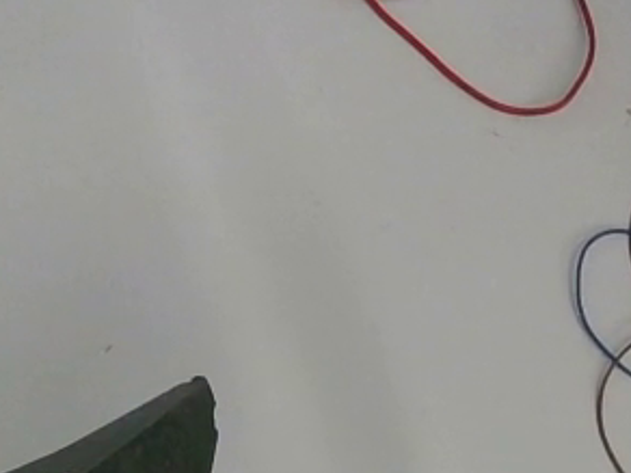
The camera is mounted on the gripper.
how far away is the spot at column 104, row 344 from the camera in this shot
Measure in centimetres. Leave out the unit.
34
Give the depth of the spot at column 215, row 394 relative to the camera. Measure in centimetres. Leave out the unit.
34
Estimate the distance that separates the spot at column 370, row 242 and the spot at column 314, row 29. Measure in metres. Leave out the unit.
0.10
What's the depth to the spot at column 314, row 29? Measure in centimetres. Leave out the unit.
39
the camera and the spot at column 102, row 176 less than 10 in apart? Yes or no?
no
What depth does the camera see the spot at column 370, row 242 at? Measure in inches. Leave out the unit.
14
